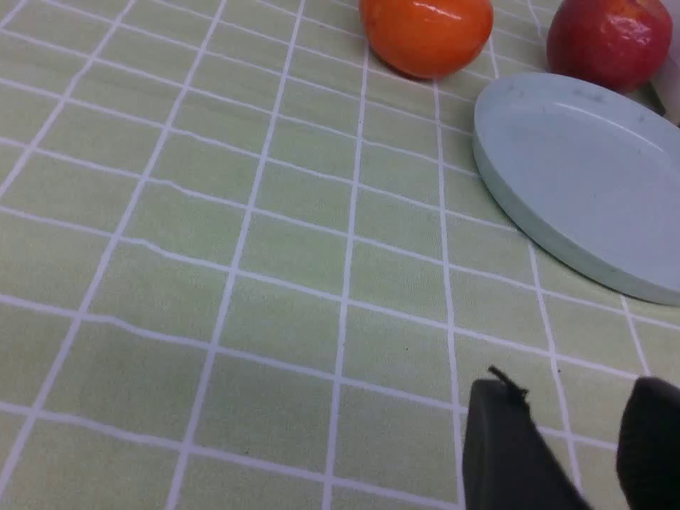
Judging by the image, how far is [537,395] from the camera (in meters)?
0.260

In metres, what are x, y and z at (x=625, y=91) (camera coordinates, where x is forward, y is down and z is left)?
(0.451, -0.113, -0.197)

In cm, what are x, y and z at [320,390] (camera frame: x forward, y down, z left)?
(22.9, 4.9, 0.7)

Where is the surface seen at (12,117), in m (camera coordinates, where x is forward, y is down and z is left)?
(0.273, -0.059, 0.140)

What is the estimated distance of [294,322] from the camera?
9.68 inches

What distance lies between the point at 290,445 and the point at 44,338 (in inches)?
3.47

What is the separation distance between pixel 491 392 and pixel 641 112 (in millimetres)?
387

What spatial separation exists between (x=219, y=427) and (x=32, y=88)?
7.31 inches

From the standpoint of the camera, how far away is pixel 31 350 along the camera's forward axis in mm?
204

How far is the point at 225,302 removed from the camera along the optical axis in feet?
0.793

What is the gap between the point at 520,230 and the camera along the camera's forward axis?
33.5 cm

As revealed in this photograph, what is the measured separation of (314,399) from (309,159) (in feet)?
0.448

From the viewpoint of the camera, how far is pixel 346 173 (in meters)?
0.319

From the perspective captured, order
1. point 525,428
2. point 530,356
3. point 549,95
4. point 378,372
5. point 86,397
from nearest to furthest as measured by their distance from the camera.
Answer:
point 525,428 → point 86,397 → point 378,372 → point 530,356 → point 549,95

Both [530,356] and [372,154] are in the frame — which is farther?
[372,154]

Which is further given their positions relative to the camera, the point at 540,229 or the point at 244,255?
the point at 540,229

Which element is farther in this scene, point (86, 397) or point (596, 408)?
point (596, 408)

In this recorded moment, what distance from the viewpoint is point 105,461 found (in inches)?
7.40

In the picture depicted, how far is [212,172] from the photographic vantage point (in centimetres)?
28.9

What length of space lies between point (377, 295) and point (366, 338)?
25 mm

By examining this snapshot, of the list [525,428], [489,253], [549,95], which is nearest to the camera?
[525,428]

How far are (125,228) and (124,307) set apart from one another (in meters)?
0.039

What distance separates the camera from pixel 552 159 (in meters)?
0.381
